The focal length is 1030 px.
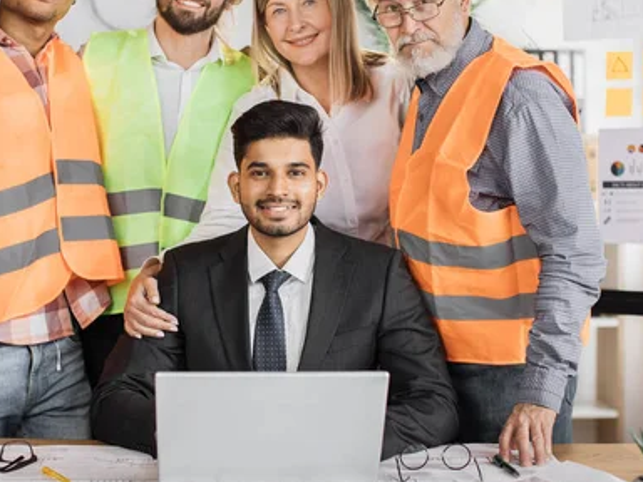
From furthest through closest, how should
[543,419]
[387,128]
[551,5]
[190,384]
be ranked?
[551,5] > [387,128] > [543,419] > [190,384]

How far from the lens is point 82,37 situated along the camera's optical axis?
15.4ft

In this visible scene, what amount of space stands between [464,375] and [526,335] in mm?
165

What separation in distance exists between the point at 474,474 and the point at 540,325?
425 mm

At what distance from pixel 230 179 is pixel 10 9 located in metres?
0.71

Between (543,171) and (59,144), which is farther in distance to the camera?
(59,144)

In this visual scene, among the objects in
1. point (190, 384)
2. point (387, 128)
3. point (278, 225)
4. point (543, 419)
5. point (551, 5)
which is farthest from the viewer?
point (551, 5)

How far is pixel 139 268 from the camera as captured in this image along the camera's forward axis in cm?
272

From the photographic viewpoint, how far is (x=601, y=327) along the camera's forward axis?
4.55m

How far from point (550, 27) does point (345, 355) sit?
68.1 inches

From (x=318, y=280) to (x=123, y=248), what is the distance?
0.73 m

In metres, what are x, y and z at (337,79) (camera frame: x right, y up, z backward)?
(0.04, 0.43, -2.77)

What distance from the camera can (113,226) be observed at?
2699 mm

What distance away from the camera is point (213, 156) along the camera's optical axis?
9.14ft

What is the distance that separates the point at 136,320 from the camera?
224 cm

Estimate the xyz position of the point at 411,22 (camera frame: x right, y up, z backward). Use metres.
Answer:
(0.20, 0.50, -2.36)

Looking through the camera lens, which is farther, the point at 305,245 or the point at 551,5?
the point at 551,5

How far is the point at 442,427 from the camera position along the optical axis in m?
2.05

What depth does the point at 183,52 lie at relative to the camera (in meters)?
2.84

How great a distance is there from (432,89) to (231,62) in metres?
0.70

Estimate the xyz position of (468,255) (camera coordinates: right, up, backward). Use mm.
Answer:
(318, -31, -2272)

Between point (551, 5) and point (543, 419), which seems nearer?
point (543, 419)

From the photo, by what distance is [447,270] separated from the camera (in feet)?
7.51
